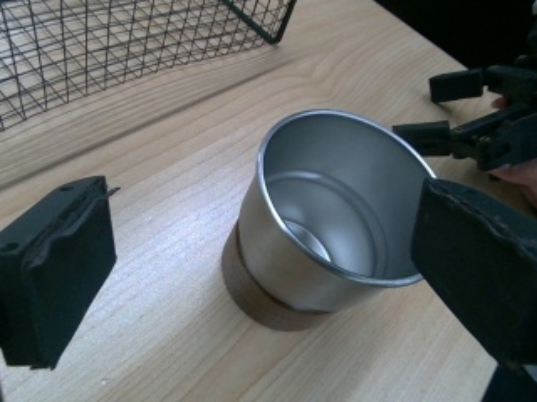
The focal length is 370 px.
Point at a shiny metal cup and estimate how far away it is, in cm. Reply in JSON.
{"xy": [328, 218], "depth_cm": 19.8}
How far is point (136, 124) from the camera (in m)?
0.234
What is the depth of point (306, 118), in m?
0.153
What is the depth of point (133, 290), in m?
0.177
